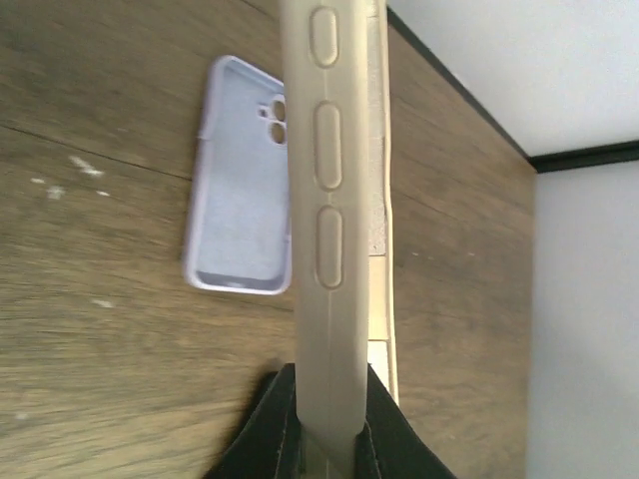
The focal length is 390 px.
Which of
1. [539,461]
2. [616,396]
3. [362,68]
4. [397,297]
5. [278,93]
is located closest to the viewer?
[362,68]

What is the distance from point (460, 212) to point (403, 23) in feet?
0.784

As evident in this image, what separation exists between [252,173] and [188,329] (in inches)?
4.36

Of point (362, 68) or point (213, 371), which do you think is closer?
point (362, 68)

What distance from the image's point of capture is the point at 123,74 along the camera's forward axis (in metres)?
0.214

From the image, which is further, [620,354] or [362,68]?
[620,354]

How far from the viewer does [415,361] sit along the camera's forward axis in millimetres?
420

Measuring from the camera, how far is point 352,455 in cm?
6.3

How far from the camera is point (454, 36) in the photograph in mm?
472

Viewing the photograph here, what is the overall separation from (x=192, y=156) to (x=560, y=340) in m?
0.730

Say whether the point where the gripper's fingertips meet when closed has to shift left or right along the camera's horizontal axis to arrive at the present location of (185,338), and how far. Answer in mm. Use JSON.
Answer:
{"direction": "left", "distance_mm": 84}

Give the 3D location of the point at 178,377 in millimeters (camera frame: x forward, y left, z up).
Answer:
(231, 86, -80)

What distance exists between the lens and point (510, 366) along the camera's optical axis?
619mm

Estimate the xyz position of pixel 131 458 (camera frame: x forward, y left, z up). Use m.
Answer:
(0.211, 0.105, -0.118)

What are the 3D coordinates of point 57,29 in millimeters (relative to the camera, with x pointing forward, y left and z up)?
(192, 132, 106)

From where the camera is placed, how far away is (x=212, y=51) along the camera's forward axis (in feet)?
0.833

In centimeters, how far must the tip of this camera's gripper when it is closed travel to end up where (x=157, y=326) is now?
16.1

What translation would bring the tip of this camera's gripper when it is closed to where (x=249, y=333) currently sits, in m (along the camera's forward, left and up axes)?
(0.174, 0.052, -0.028)

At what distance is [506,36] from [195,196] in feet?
1.412

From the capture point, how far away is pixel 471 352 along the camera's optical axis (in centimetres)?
51.8

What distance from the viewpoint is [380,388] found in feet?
0.248

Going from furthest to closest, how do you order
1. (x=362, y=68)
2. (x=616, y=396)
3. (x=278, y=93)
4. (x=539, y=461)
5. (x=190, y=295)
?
(x=539, y=461)
(x=616, y=396)
(x=278, y=93)
(x=190, y=295)
(x=362, y=68)

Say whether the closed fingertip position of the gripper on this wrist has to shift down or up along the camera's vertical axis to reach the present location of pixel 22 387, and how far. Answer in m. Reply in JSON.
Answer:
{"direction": "down", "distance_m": 0.032}

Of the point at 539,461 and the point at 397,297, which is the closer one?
the point at 397,297

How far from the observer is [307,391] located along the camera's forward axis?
6.1 cm

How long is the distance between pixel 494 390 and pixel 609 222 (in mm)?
385
